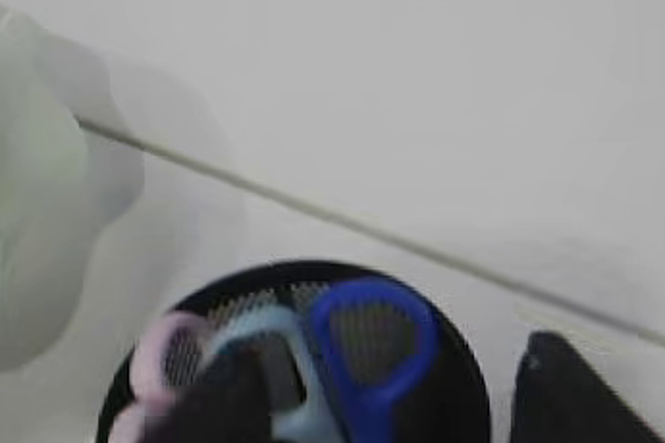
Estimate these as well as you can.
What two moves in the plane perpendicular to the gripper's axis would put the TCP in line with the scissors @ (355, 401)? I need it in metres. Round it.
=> 0.01 metres to the left, then 0.05 metres down
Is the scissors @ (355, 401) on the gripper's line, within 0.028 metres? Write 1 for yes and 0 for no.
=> 0
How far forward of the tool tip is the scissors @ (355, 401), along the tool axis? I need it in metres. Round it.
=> 0.06 metres
